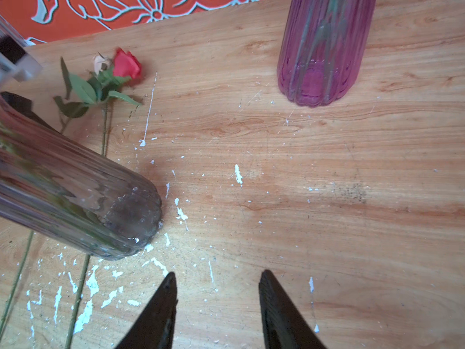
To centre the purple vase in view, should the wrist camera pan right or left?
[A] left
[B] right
[B] right
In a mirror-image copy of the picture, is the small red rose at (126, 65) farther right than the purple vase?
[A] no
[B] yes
[B] yes
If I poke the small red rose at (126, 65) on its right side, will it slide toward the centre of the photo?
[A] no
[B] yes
[A] no
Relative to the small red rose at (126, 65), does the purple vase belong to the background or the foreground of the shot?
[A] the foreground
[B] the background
[A] the foreground
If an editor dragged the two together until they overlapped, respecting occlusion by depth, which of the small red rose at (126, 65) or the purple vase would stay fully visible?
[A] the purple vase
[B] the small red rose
[A] the purple vase
